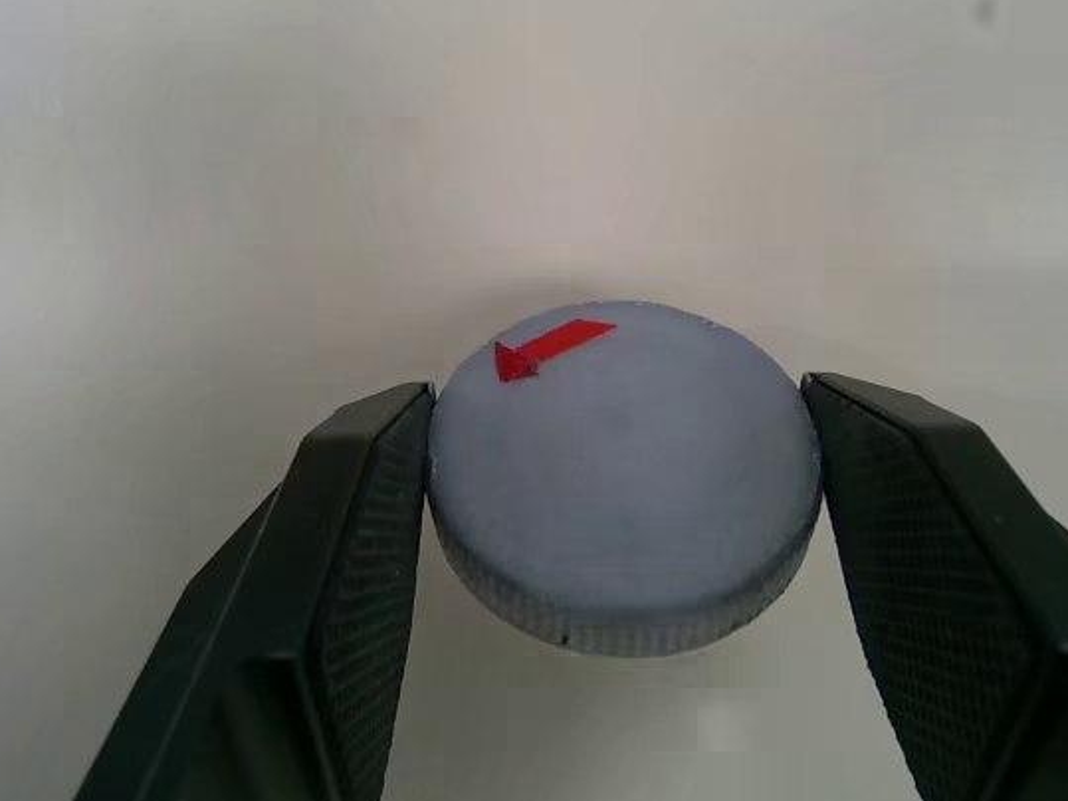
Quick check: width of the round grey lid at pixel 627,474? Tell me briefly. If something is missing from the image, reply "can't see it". The width of the round grey lid at pixel 627,474 is 1.8 inches.
